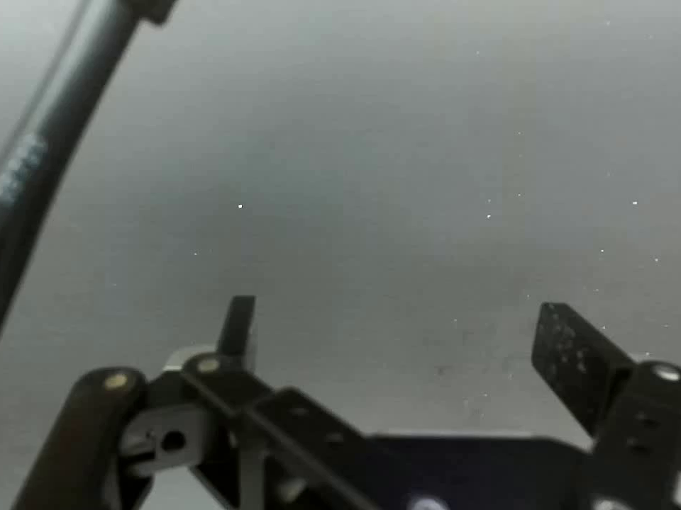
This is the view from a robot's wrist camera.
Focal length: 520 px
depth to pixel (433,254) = 0.440m.
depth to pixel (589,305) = 0.479m.
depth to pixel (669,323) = 0.498m.
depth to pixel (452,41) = 0.381m.
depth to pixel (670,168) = 0.440m.
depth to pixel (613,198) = 0.444m.
